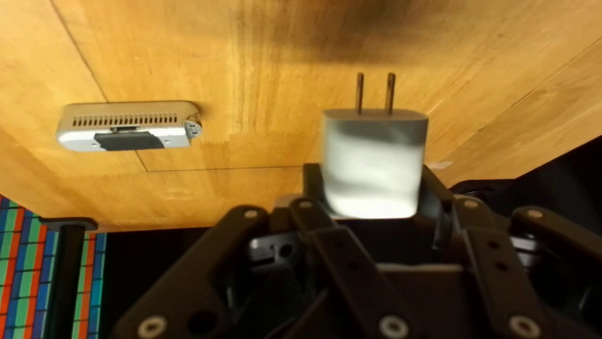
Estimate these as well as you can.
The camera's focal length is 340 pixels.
How far is the small white block seen at (376, 150) from me, looking through this camera in mm? Leave out the unit.
139
what depth is the spot at pixel (523, 116) at
Report lengths in mm. Leave out the unit.
300
What distance separates the spot at pixel (64, 46) from the camera in mm? Leave out the unit.
181
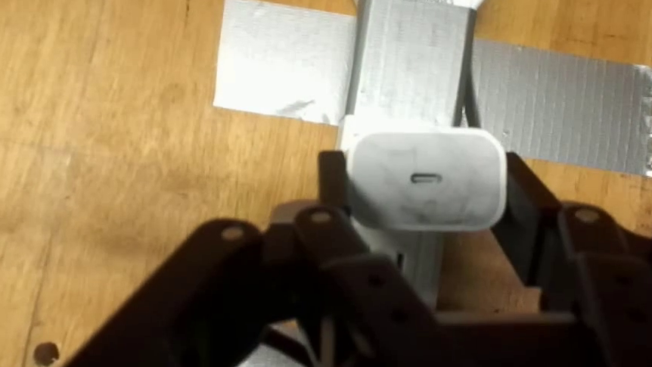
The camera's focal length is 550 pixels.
How far is the spot at pixel (134, 365) from me, looking through this camera in mm? Leave out the unit.
82
what depth is the spot at pixel (95, 6) at
Report lengths in mm. Leave out the unit.
228
What distance separates the spot at pixel (29, 241) from the camera in mm? Leave out the unit.
222
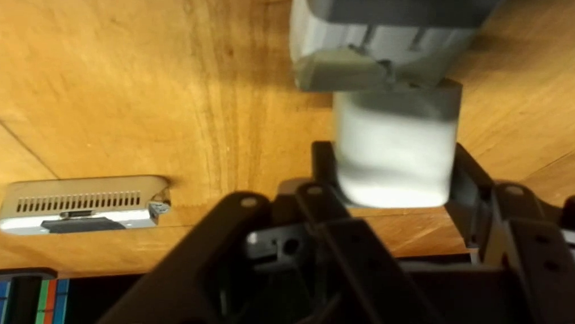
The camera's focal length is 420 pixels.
How far is the spot at pixel (570, 307) from me, looking through this camera in mm? Leave out the unit.
71
what depth is the spot at pixel (211, 285) at
Report lengths in mm. Leave out the unit.
93
What distance separates the strip seen at (337, 37) from the camera in mm? Leave out the unit.
99
